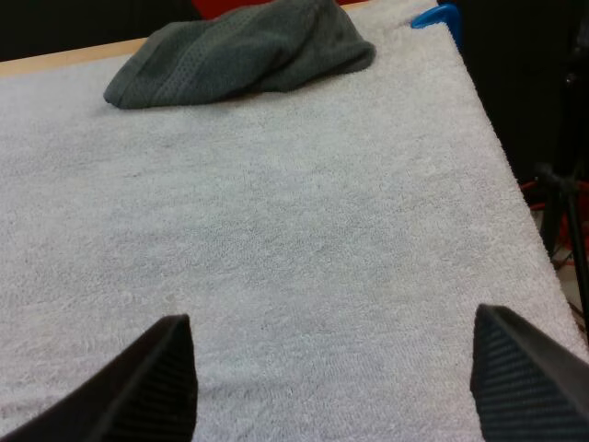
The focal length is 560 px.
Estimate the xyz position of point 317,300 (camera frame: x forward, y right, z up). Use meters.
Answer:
(0.392, 0.012, -0.050)

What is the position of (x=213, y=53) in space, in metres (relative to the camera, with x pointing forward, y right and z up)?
(0.558, -0.087, 0.174)

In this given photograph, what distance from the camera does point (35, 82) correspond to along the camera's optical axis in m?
0.666

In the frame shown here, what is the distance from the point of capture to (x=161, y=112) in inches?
22.93

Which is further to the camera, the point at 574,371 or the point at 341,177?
the point at 341,177

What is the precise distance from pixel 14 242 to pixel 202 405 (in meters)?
0.245

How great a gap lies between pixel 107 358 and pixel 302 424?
146 millimetres

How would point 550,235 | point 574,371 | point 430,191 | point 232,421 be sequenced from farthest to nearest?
1. point 550,235
2. point 430,191
3. point 232,421
4. point 574,371

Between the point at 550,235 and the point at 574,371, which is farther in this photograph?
the point at 550,235

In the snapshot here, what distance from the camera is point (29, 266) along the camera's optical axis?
18.03 inches

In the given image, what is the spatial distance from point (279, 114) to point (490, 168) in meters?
0.208

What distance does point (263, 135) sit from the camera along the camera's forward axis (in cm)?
53.2

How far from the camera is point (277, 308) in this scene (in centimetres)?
39.3

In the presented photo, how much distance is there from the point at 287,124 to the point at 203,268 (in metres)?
0.180

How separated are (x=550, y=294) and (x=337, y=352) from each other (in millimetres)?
145

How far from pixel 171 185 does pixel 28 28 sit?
1.861ft

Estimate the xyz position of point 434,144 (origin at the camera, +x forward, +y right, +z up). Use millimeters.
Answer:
(488, 116, 74)

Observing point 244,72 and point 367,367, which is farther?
point 244,72

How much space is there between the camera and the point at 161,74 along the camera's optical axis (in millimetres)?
581

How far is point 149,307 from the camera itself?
16.18 inches

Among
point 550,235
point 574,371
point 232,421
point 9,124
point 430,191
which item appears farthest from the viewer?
point 550,235

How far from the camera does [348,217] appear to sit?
1.453 ft

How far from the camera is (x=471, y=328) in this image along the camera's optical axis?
359mm
